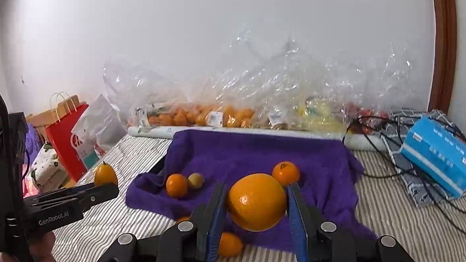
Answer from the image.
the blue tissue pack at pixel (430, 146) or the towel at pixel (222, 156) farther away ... The towel.
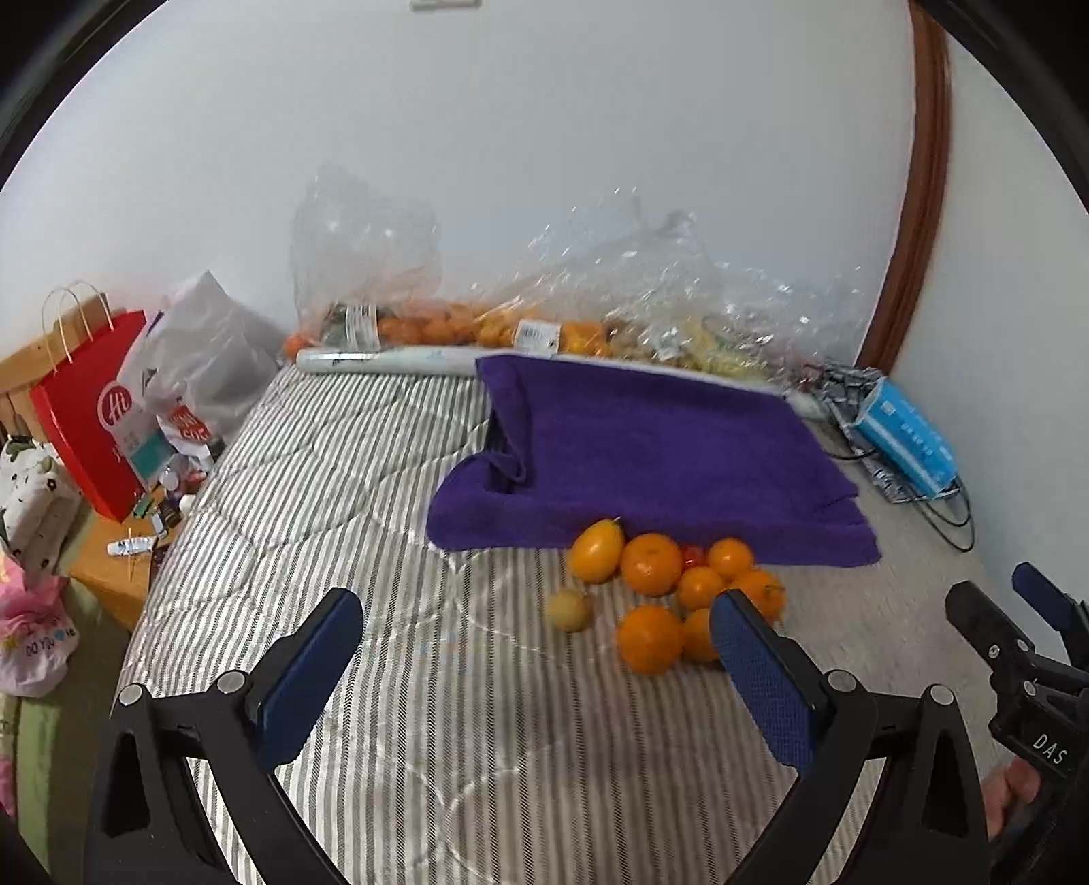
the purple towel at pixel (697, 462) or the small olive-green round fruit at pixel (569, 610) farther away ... The purple towel.
